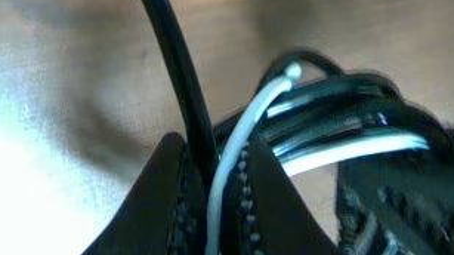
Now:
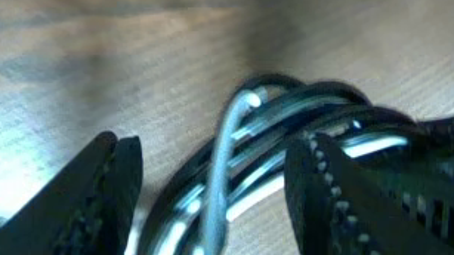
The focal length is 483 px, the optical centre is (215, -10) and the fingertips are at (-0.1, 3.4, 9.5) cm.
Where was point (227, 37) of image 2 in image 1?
[239, 21]
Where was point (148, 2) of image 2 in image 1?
out of view
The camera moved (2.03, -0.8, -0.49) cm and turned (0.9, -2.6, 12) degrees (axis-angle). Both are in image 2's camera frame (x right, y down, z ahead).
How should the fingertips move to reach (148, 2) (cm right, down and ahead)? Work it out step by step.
Same point in image 1: out of view, so can't triangulate
Depth by eye ≈ 21.1 cm
Right of the camera = (x - centre x) × depth / focal length = (148 - 215) × 21.1 / 483 = -2.9 cm
Down from the camera = (y - centre y) × depth / focal length = (2 - (-10)) × 21.1 / 483 = 0.5 cm
Offset = (right, down, depth) - fingertips = (-2.9, 0.5, 21.1) - (-0.1, 3.4, 9.5) = (-2.8, -2.9, 11.6) cm
Between the fingers? no
